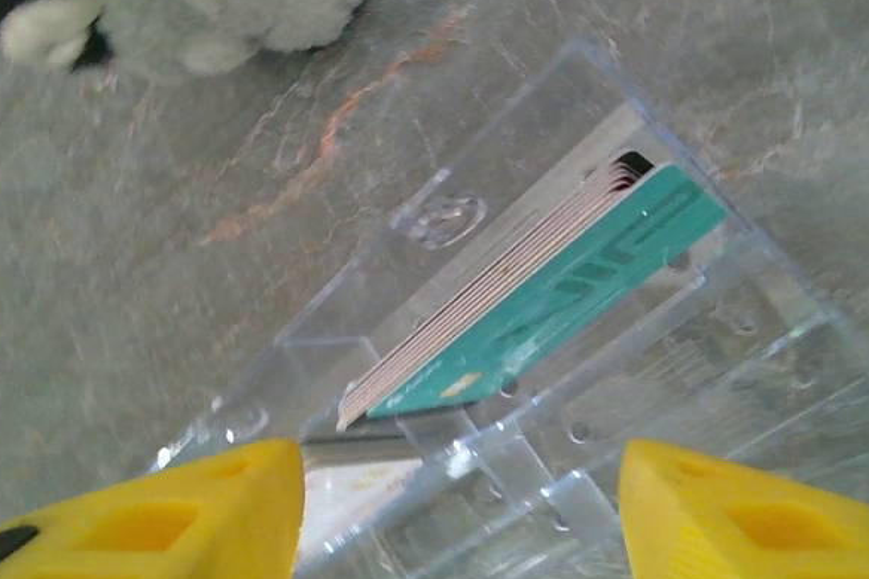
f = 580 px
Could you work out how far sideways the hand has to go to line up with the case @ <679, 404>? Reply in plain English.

The arm's lateral step to align the jaws with the case @ <679, 404> is 7 cm right.

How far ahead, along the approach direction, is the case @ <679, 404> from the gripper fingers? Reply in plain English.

The approach depth from the fingertips to the case @ <679, 404> is about 8 cm.

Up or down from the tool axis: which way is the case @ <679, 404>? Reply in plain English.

In gripper coordinates, the vertical direction toward the case @ <679, 404> is down.

